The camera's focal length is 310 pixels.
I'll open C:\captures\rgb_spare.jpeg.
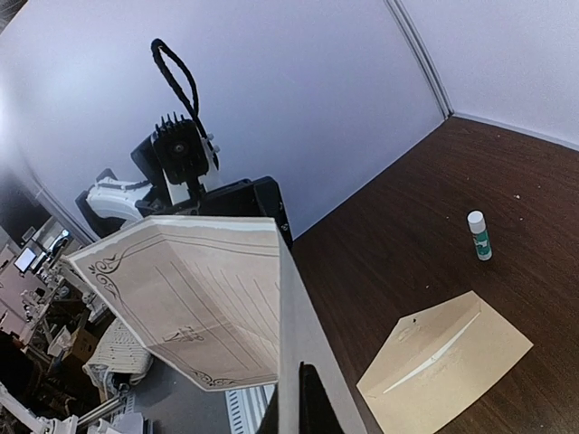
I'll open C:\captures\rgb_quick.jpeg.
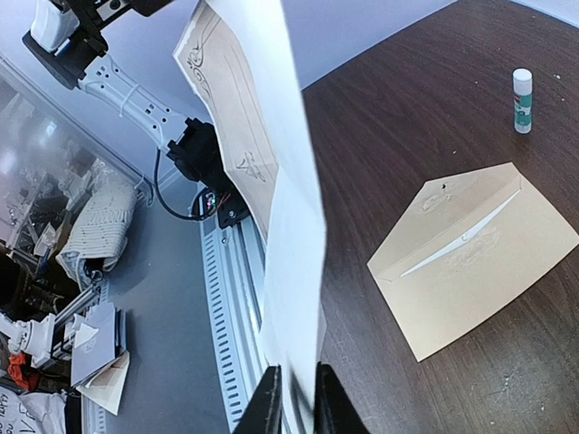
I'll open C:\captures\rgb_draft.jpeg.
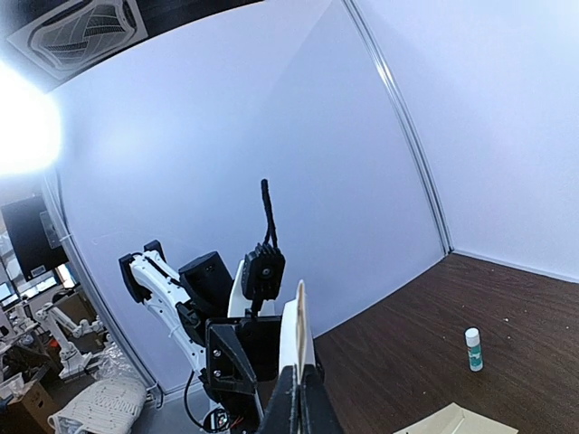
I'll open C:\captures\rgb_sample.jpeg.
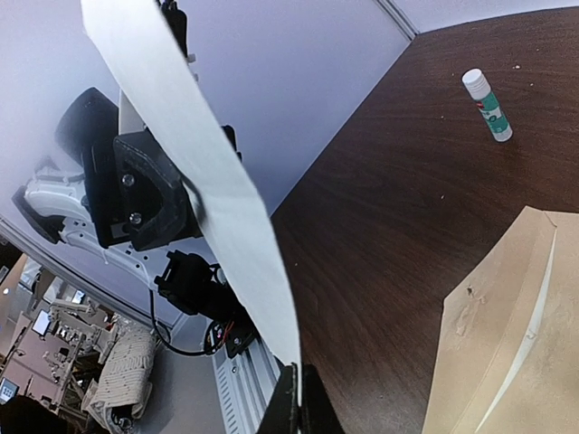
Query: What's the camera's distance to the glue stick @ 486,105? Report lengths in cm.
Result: 26.2 cm
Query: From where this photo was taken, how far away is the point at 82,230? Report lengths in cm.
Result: 40.2 cm
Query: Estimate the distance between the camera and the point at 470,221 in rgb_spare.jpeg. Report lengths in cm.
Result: 38.2 cm
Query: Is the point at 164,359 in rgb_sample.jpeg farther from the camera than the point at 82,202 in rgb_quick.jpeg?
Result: no
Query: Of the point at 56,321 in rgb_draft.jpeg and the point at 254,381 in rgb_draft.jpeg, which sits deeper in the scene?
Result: the point at 56,321 in rgb_draft.jpeg
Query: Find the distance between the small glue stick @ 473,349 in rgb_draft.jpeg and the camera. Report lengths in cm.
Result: 42.6 cm
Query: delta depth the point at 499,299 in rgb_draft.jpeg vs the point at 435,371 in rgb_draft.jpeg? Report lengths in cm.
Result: 8.5 cm
